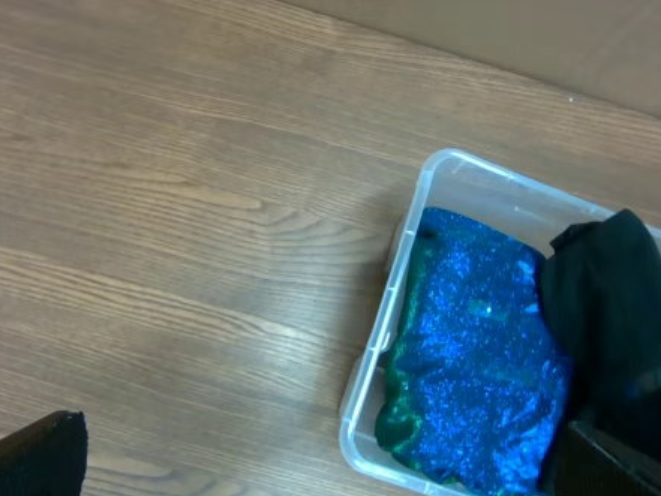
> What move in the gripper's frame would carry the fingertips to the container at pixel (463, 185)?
Right: 13.2 cm, down: 5.5 cm, forward: 36.4 cm
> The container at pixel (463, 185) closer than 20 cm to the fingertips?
No
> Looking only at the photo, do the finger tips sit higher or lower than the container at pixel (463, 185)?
Lower
